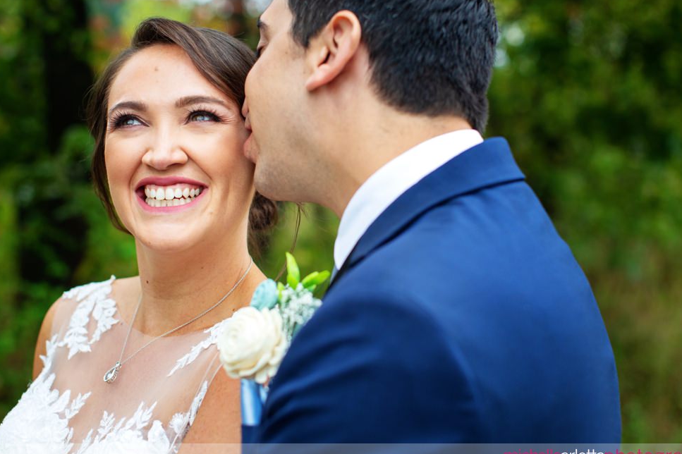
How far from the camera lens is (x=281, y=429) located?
1.41 m

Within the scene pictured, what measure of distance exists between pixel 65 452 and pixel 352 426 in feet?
4.84

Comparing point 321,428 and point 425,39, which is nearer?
point 321,428

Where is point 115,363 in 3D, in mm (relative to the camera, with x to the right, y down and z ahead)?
(-832, 503, 2636)

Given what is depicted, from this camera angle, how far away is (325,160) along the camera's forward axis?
173 centimetres

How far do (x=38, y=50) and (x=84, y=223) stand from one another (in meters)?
1.52

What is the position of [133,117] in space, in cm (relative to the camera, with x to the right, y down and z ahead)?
(-71, -38, 244)

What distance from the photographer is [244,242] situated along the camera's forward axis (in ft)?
8.67

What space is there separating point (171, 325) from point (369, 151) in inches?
50.6

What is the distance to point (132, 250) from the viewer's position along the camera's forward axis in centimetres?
467

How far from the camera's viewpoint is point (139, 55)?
2.53 meters

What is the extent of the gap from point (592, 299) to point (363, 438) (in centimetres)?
66

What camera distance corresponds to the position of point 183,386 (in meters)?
2.30

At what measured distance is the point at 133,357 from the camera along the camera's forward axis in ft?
8.53

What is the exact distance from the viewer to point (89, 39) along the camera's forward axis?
5617 millimetres

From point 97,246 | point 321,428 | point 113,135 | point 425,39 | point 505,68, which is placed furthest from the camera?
point 505,68

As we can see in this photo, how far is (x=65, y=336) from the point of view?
2916 millimetres

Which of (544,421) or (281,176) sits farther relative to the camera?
(281,176)

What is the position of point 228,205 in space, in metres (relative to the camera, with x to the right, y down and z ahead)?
(-0.38, -0.07, 2.43)

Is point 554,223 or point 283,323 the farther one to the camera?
point 554,223

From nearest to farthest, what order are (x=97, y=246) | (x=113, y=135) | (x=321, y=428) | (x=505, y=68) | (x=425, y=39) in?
(x=321, y=428), (x=425, y=39), (x=113, y=135), (x=97, y=246), (x=505, y=68)

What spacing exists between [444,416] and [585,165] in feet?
20.9

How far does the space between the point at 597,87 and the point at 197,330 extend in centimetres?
477
